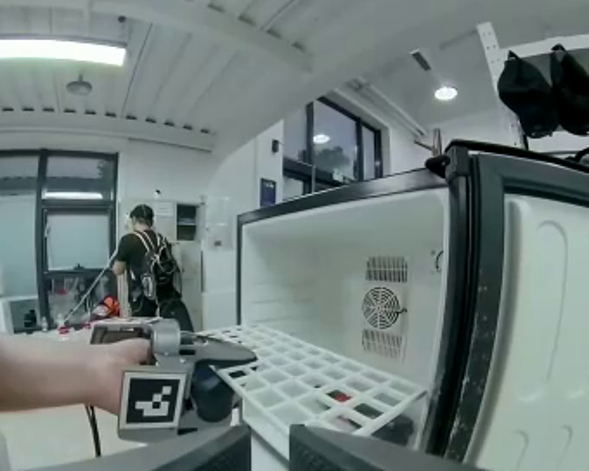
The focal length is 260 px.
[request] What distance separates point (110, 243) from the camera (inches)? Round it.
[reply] 113 in
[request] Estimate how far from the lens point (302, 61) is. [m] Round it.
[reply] 2.07 m
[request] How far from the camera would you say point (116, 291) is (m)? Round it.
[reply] 2.81 m
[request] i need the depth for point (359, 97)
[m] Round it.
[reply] 4.89 m
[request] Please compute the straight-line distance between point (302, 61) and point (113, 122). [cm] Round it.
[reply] 230 cm
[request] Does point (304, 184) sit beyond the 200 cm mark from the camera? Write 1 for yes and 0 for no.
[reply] 1
